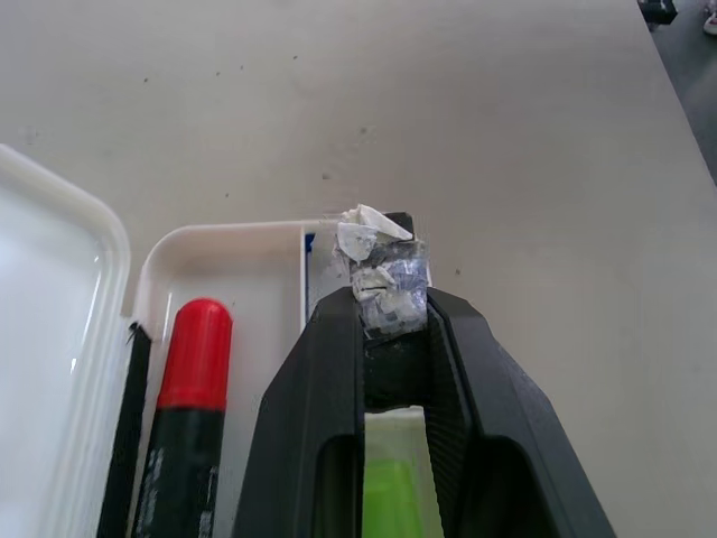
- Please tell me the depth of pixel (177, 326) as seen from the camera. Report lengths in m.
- 0.125 metres
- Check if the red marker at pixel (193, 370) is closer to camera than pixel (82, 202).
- Yep
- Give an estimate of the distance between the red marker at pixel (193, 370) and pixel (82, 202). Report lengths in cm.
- 7.6 centimetres
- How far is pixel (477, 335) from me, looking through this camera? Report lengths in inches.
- 2.9 inches
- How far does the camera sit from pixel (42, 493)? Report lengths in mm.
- 110 millimetres
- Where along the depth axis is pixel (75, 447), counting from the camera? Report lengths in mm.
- 115 millimetres
